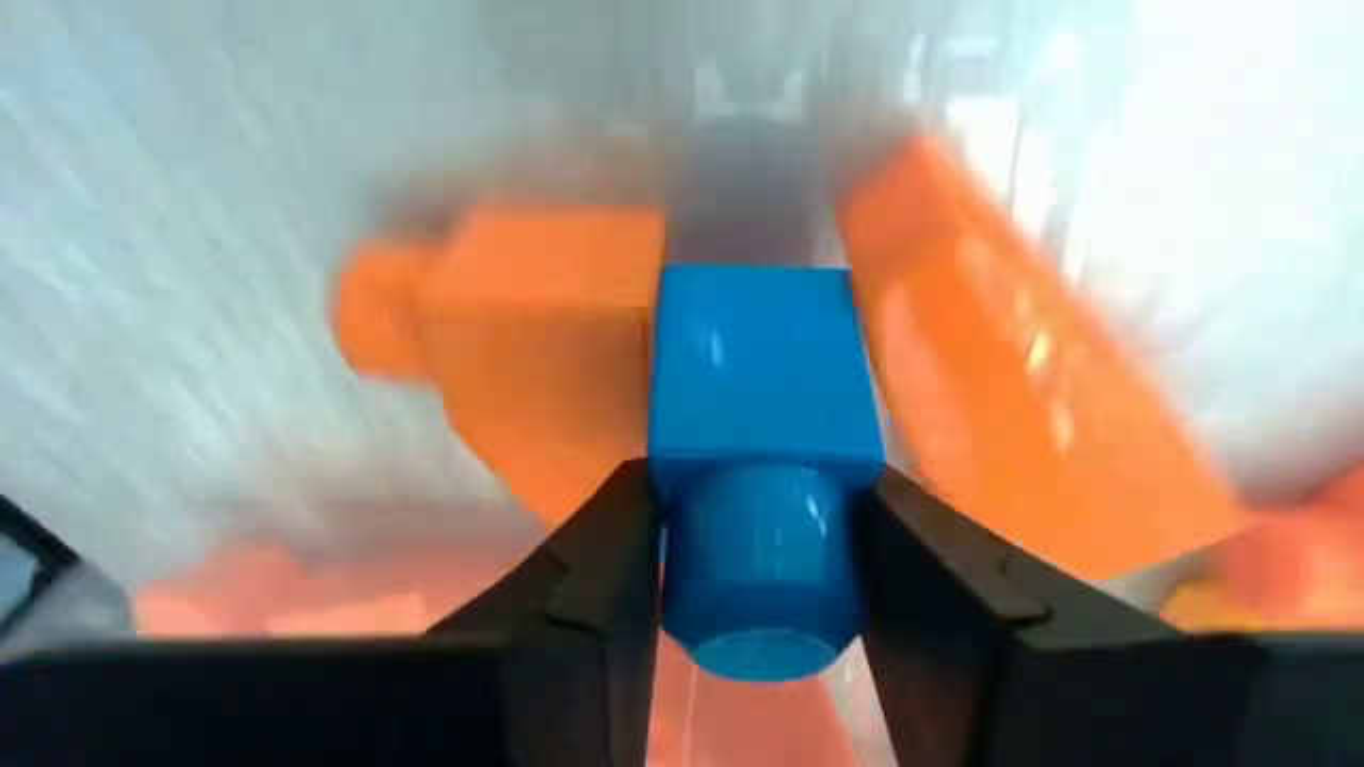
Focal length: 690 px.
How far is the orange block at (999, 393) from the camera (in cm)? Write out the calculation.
Actual size ≈ 3.7 cm
Edges: (917, 460), (1093, 318)
Size in the image = √((1093 − 917)² + (460 − 318)²) = 226 px
Depth = focal length × actual size / size in the image = 690 × 3.7 / 226 = 11.3 cm
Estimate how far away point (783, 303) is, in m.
0.111
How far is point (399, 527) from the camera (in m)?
0.198
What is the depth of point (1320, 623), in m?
0.158
